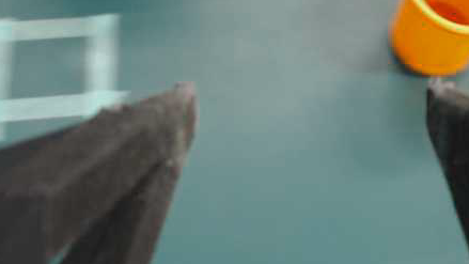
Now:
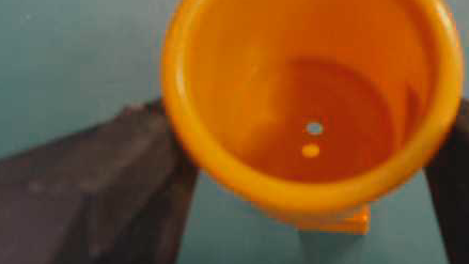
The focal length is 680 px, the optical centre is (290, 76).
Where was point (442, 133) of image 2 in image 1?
moved
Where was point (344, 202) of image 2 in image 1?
moved
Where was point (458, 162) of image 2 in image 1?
on the gripper
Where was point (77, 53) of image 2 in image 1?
out of view
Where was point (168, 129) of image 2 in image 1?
on the gripper
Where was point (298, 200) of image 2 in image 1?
moved
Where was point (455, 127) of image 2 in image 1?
on the gripper
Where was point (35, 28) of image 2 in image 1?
out of view
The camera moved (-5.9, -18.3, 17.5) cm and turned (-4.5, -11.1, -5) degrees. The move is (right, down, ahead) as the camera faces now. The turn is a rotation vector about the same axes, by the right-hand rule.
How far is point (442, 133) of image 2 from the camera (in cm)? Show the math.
Same point in image 1: it moved, so can't triangulate
Depth ≈ 11.3 cm
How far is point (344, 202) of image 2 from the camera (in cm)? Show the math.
Same point in image 1: it moved, so can't triangulate
Depth ≈ 10.7 cm
